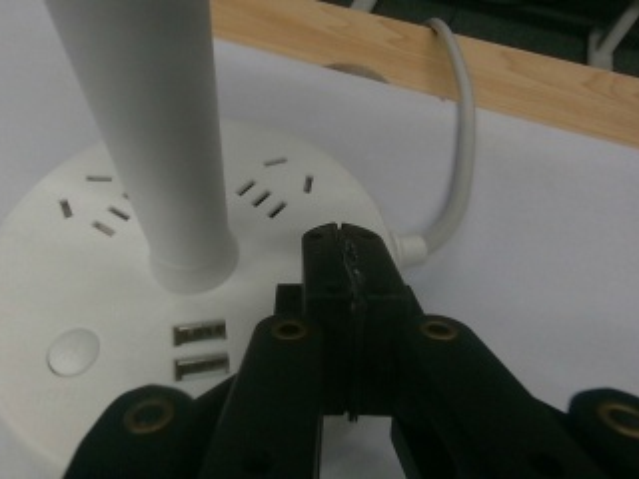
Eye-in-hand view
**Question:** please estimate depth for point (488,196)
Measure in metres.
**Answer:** 0.19 metres

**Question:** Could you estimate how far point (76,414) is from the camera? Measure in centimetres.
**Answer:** 10 centimetres

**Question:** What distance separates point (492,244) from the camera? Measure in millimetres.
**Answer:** 173 millimetres

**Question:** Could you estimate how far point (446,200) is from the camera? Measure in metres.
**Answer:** 0.18 metres

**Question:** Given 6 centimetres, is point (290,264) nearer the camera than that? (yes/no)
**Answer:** No

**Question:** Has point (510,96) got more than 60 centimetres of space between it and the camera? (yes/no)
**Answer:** No

